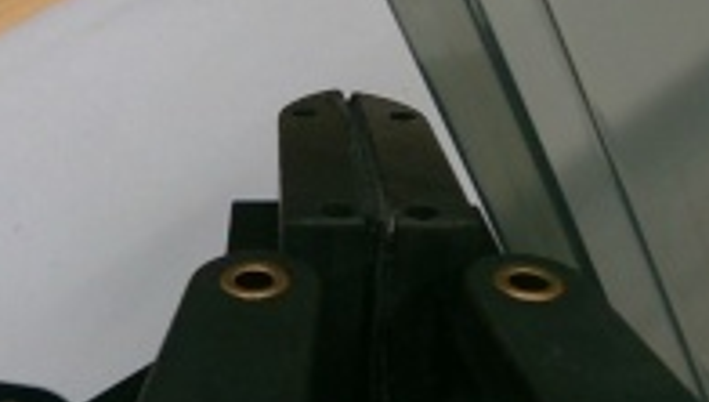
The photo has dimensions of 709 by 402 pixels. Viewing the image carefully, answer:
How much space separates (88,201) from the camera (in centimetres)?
14.6

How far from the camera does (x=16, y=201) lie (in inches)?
5.74

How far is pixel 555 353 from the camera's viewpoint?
6.8 cm

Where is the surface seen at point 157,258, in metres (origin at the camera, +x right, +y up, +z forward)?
(-0.036, -0.010, 0.140)

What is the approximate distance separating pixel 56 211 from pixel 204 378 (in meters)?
0.094

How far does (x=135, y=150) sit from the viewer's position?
0.499ft

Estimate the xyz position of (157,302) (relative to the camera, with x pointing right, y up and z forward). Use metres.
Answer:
(-0.035, -0.018, 0.136)

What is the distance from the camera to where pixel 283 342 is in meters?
0.067

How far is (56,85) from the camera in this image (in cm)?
16.0

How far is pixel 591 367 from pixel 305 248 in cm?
3.1

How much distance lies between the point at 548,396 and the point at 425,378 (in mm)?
25

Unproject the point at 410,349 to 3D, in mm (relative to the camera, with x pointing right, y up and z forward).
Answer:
(6, -16, 85)

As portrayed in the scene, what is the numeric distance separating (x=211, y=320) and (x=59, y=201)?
0.291 feet

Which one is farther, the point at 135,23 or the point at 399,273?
the point at 135,23

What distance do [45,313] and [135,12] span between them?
2.80 inches

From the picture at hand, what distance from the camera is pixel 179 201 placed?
0.480ft

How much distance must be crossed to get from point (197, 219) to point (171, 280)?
0.043 feet

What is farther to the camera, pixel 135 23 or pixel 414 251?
pixel 135 23

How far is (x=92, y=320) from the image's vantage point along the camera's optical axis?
134 millimetres

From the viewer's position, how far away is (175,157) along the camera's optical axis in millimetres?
151
